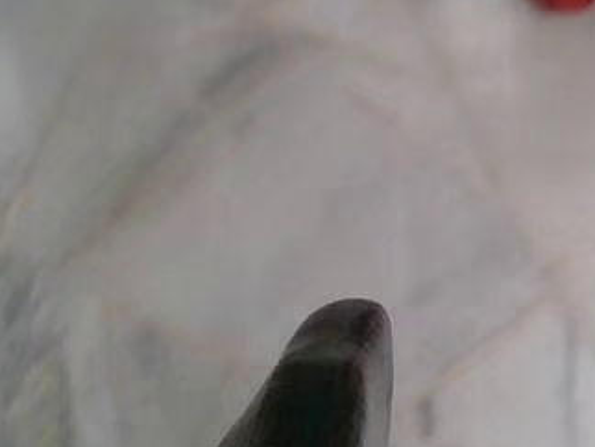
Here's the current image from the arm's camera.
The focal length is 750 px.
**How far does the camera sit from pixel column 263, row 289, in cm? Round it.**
69 centimetres.

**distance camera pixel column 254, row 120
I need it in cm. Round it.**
74 centimetres.

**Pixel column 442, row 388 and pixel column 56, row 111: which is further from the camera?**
Pixel column 56, row 111.

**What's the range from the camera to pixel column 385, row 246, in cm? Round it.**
68 centimetres.

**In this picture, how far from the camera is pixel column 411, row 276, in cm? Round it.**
67 centimetres.

